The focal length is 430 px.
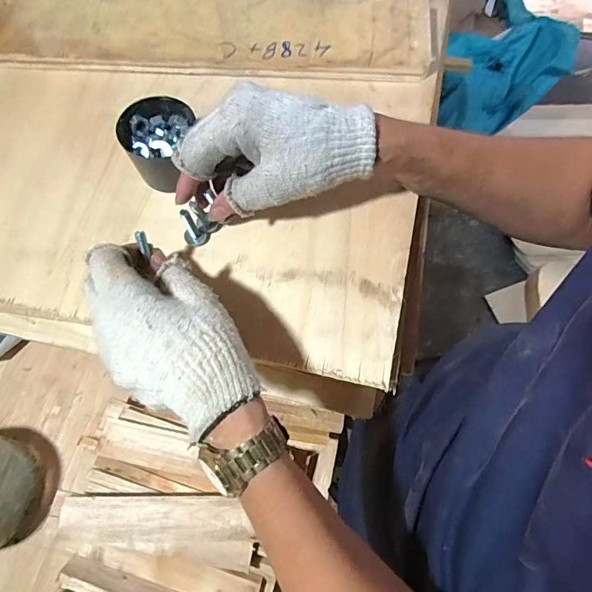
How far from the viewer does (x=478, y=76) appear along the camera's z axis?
1087 mm

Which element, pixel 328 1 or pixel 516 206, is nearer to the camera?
pixel 516 206

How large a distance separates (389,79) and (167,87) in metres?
0.21

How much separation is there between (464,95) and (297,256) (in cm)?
101.3

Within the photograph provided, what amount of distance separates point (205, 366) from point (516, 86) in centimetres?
120.8

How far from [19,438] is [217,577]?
13.21 inches

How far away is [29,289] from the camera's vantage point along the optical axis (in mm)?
352

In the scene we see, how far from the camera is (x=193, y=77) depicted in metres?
0.41

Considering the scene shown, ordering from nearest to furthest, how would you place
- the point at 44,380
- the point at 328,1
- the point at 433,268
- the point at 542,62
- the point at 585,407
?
the point at 585,407 → the point at 328,1 → the point at 44,380 → the point at 542,62 → the point at 433,268

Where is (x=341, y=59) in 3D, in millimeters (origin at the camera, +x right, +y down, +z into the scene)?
(42, -218, 400)

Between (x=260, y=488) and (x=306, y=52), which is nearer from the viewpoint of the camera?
(x=260, y=488)

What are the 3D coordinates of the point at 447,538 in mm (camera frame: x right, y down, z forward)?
(107, 172, 308)

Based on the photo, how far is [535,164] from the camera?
0.36 meters

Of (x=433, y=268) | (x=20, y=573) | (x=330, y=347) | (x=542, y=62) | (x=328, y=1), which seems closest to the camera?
(x=330, y=347)

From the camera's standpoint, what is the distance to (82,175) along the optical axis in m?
0.39

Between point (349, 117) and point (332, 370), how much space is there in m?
0.18

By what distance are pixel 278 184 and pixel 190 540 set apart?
41.2cm

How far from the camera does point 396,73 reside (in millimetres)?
401

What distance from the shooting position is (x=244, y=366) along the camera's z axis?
0.26m

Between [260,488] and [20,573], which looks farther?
[20,573]

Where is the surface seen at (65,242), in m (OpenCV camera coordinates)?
(-0.195, -0.045, 0.367)

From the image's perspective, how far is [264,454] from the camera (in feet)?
0.82

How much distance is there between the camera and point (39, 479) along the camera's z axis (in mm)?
588
